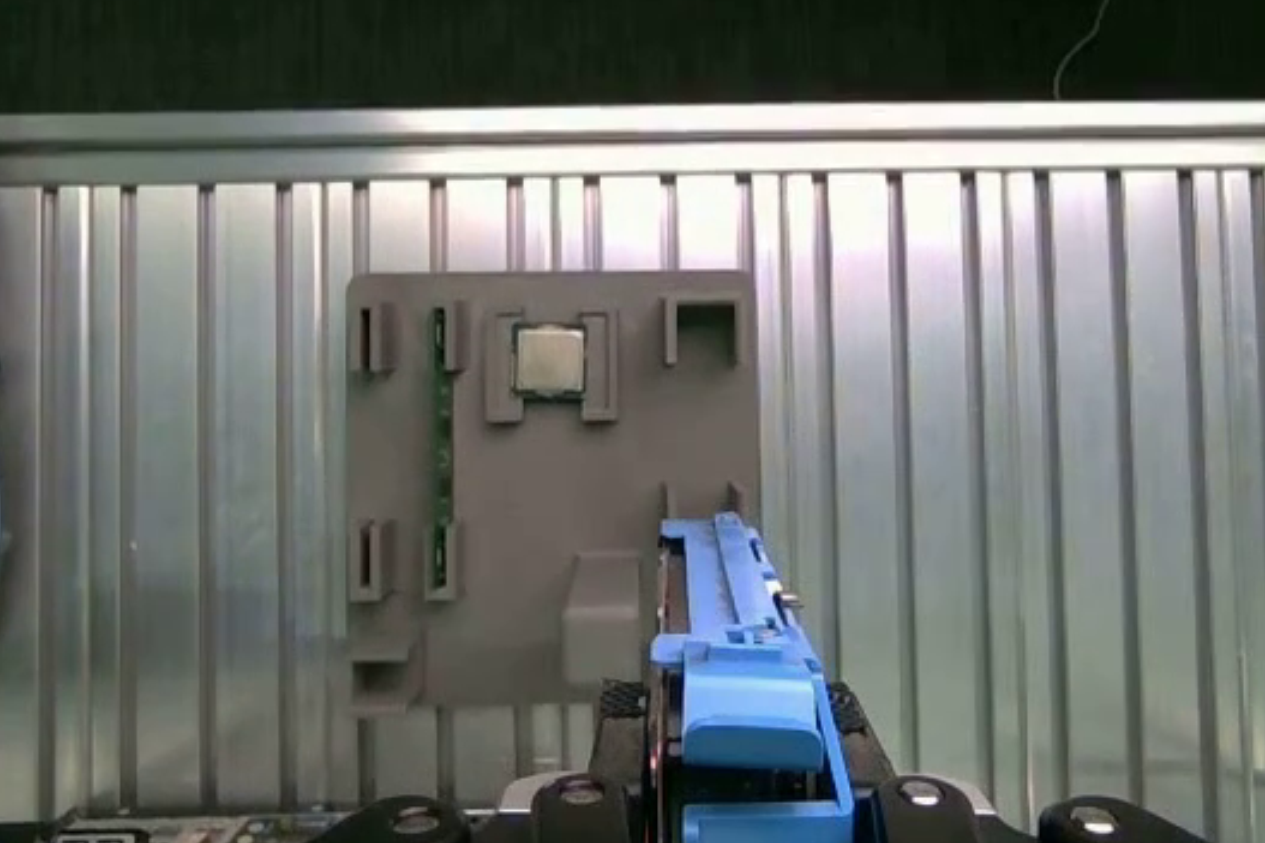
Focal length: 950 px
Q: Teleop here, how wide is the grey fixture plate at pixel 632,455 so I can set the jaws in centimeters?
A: 19.0 cm.
